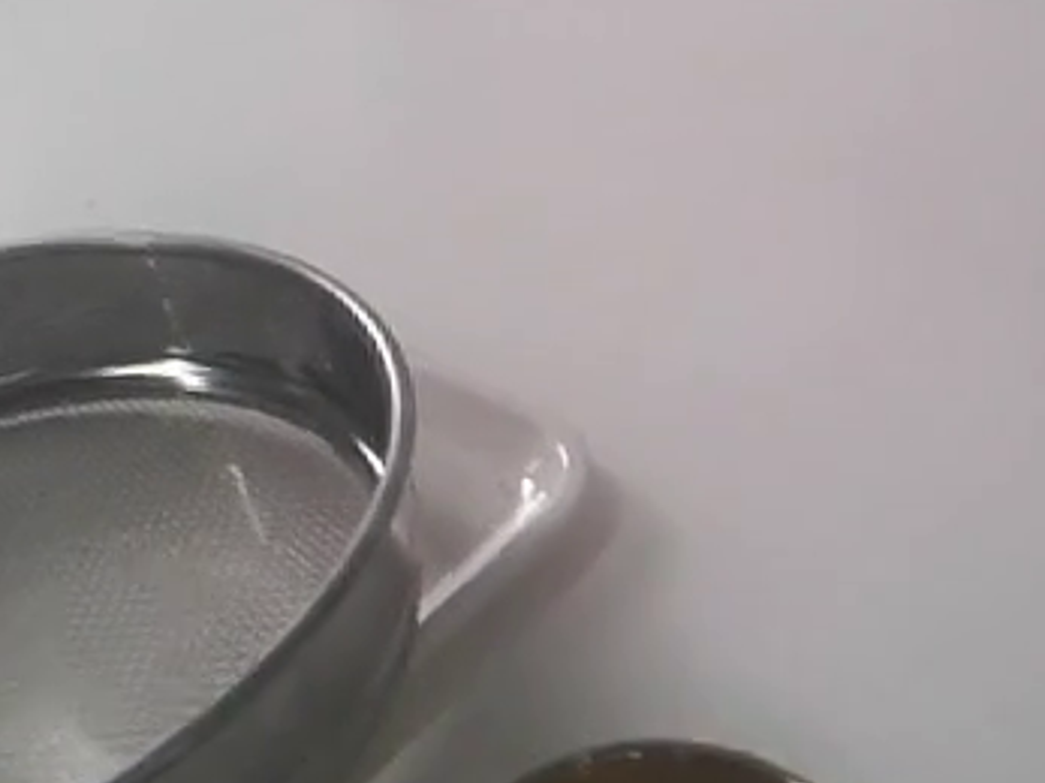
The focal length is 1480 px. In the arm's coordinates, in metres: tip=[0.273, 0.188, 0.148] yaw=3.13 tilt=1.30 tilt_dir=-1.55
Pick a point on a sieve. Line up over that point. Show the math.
Sieve: pixel (341, 570)
Going straight down, the gripper lands: below the image
Gap right in the image ≈ -0.044 m
Gap up in the image ≈ 0.113 m
Image right, in the arm's axes = (cos(yaw), sin(yaw)) = (cos(3.13), sin(3.13)) = (-1.000, 0.012)
Image up, in the arm's axes = (-sin(yaw), cos(yaw)) = (-0.012, -1.000)
Move = gap right × image right + gap up × image up = -0.044 × (-1.000, 0.012) + 0.113 × (-0.012, -1.000) = (0.043, -0.114) m
New position = tip + move = (0.273, 0.188) + (0.043, -0.114) = (0.316, 0.074) m
Length of the move = √(0.043² + (-0.114)²) = 0.122 m
Lined up already (within 0.02 m)? 0.122 ≥ 0.02, so no
